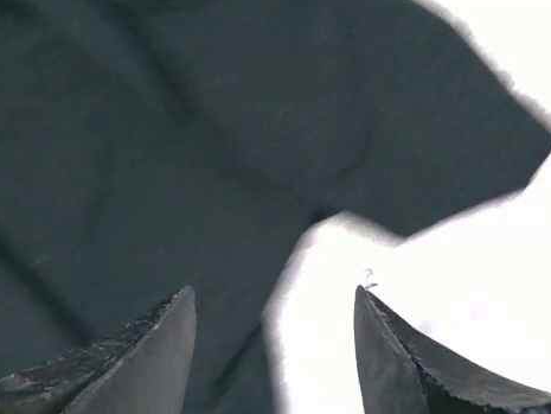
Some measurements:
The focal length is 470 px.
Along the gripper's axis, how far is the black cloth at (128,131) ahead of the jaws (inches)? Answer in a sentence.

For the fingertips to be even with the black cloth at (128,131), the arm must advance 4.8 inches.

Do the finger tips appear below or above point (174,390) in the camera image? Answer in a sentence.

The finger tips appear above point (174,390) in the camera image.

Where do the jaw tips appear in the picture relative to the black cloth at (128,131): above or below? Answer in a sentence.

The jaw tips appear below the black cloth at (128,131) in the picture.

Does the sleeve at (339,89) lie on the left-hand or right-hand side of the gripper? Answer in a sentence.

Relative to the gripper, the sleeve at (339,89) is on the right.

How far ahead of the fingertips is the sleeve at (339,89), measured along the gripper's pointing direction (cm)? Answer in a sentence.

In the pointing direction, the distance still to close between the jaws and the sleeve at (339,89) is 13.6 centimeters.

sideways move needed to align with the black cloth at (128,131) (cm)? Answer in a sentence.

Seen from the wrist camera, the black cloth at (128,131) is offset from the fingertips by 8.1 centimeters left.

